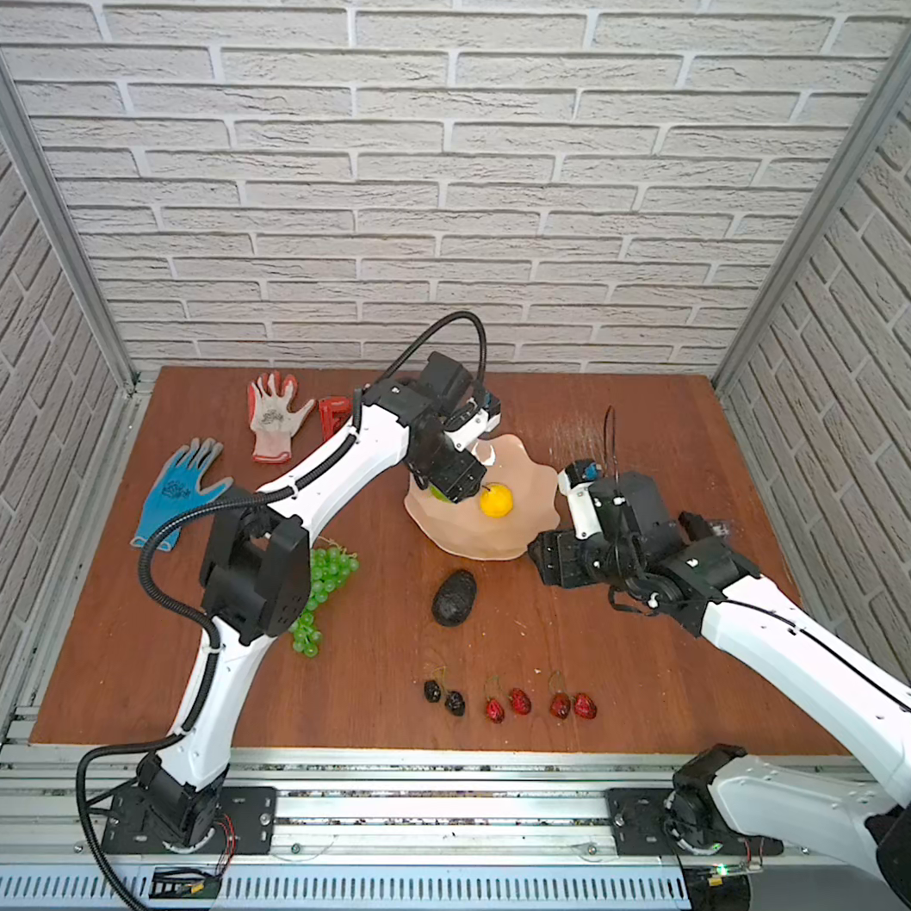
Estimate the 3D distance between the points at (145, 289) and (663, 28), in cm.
89.9
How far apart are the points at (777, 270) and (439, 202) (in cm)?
60.3
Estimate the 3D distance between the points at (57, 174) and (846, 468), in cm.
128.3
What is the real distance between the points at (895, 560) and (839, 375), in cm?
28.7
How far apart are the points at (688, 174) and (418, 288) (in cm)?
46.6
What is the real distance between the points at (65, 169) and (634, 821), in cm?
119.6
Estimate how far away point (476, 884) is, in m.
0.719
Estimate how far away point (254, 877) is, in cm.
71.8
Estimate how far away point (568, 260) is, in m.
1.094
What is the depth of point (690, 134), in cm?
92.3
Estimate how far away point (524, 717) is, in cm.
83.5
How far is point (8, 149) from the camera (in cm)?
88.7
